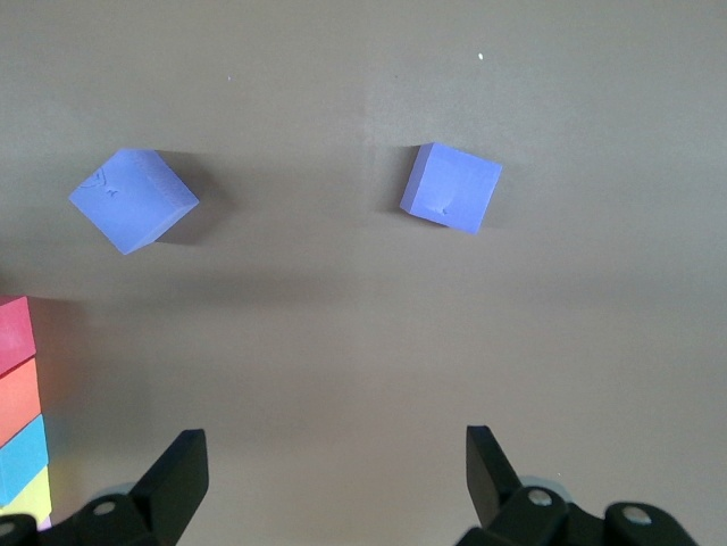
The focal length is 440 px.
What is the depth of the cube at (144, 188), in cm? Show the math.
Real size ≈ 7.8 cm
Edges: (99, 229), (169, 167)
Size in the image = sqrt((169 - 99)^2 + (229 - 167)^2) = 94 px
Distance = focal length * real size / size in the image = 440 * 7.8 / 94 = 36.5 cm
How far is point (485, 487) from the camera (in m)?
0.124
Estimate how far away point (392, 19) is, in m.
0.372
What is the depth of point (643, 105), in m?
0.402
